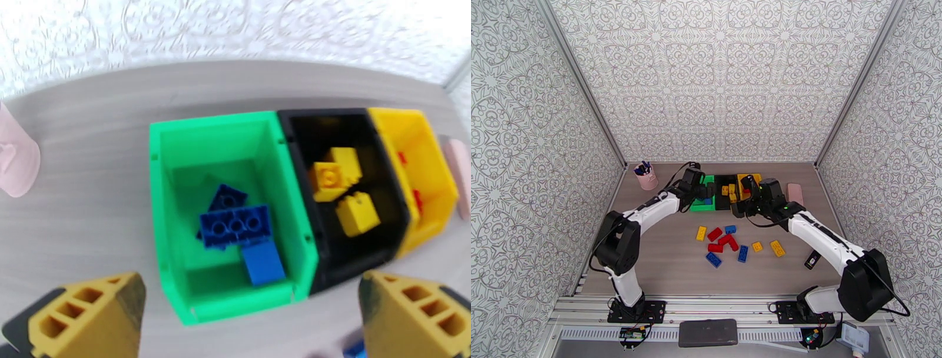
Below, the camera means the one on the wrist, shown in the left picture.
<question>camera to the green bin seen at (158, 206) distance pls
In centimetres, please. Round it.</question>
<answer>18 cm.</answer>
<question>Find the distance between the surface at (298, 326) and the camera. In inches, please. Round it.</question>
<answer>9 in.</answer>
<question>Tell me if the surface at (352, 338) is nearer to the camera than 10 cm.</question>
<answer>No.</answer>
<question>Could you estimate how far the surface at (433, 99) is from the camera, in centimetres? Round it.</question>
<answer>44 cm.</answer>
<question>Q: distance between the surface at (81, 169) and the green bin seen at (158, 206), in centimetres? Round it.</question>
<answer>16 cm.</answer>
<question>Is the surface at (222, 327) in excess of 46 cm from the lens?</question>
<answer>No.</answer>
